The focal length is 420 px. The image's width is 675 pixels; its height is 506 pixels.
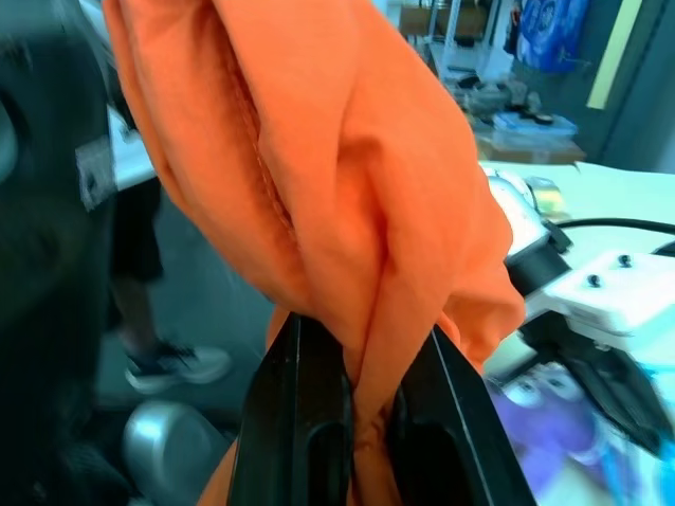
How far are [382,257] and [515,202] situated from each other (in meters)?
0.21

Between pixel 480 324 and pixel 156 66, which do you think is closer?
pixel 156 66

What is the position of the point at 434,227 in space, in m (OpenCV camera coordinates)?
(0.014, -0.004, 0.061)

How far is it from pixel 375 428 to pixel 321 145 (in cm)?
4.5

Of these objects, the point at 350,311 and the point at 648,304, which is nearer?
the point at 350,311

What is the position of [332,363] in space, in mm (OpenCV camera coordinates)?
(-1, 17, 64)

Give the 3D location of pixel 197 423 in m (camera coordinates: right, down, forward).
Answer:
(-0.132, 0.161, 0.389)

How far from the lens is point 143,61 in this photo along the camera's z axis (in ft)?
0.21

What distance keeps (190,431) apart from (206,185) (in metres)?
0.37

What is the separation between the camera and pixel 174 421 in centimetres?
36.4

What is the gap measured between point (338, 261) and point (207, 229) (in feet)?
0.08

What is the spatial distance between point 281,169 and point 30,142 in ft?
0.62

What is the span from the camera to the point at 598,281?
19.1 centimetres

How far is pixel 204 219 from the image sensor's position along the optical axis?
0.07m

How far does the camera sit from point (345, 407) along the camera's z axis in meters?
0.06

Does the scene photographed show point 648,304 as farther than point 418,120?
Yes

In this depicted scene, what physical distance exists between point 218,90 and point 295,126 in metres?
0.02

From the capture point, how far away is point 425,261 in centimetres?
5.9

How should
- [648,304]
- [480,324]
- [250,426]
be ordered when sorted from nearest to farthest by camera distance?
[250,426] < [480,324] < [648,304]

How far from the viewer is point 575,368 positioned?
0.22m

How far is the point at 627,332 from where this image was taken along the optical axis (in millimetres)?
169

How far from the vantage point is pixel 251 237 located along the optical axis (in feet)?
0.22

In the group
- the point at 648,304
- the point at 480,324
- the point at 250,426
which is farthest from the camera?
the point at 648,304
